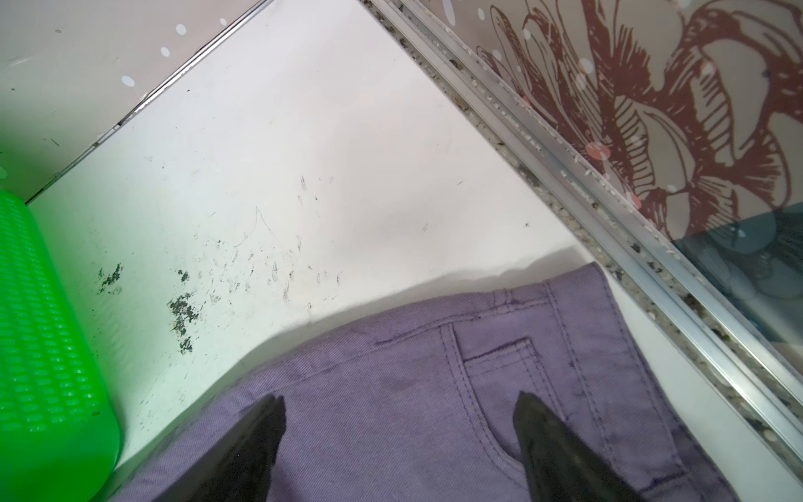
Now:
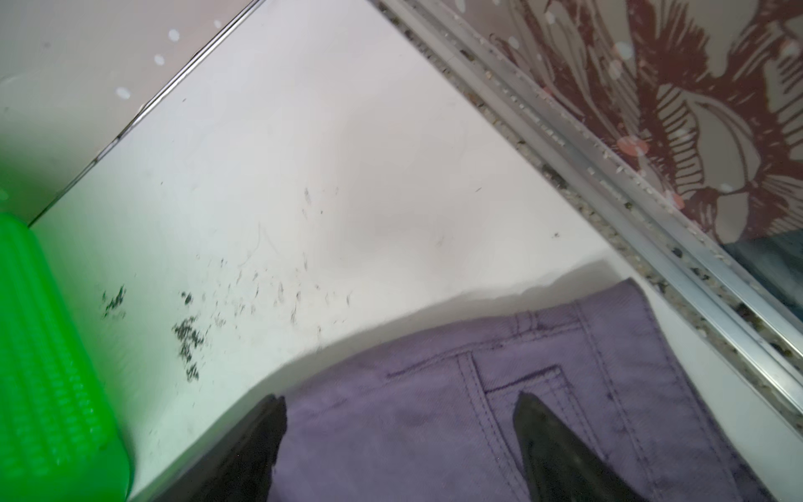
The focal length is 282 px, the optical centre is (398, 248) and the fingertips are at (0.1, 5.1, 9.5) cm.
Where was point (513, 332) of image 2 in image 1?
[490, 306]
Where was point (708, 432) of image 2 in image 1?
[652, 395]
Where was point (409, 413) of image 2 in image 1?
[394, 379]
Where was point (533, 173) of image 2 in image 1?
[510, 171]
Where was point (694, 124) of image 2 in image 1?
[644, 131]
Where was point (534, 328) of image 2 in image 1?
[508, 302]
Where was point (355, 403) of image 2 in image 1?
[344, 368]
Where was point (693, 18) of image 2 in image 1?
[637, 40]
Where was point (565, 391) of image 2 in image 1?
[533, 360]
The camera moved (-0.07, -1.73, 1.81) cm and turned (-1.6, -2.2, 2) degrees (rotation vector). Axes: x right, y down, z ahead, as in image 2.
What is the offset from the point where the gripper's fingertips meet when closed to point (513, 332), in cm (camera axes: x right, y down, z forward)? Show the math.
Same point in image 1: (490, 306)
Lens distortion: small
With the camera's turn undone = (490, 306) rotated by (1.6, 2.2, -2) degrees = (503, 295)
Parallax in y = 295 - 332 = -37 px
Pixels from centre = 295 - 248 = 47 px
Depth = (focal length · move down - pixels from centre · move ahead) / parallax = (282 · (-1.73) - 47 · 1.81) / (-37) = (-487.86 - 85.07) / (-37) = -572.93 / (-37) = 15.5 cm
Right of the camera ≈ 6.3 cm
Down from the camera ≈ 4.3 cm
Offset = (right, down, depth) - fingertips = (6.3, 4.3, 15.5) - (0.1, 5.1, 9.5) = (6.2, -0.8, 6.0) cm
Between the fingers? no
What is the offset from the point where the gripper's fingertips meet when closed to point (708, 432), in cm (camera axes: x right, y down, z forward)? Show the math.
Same point in image 1: (652, 395)
Lens distortion: small
With the camera's turn undone = (652, 395) rotated by (1.6, 2.2, -2) degrees = (674, 381)
Parallax in y = 381 - 432 = -51 px
Pixels from centre = 381 - 248 = 133 px
Depth = (focal length · move down - pixels from centre · move ahead) / parallax = (282 · (-1.73) - 133 · 1.81) / (-51) = (-487.86 - 240.73) / (-51) = -728.59 / (-51) = 14.3 cm
Right of the camera ≈ 15.8 cm
Down from the camera ≈ 8.7 cm
Offset = (right, down, depth) - fingertips = (15.8, 8.7, 14.3) - (0.1, 5.1, 9.5) = (15.7, 3.6, 4.8) cm
Between the fingers? no
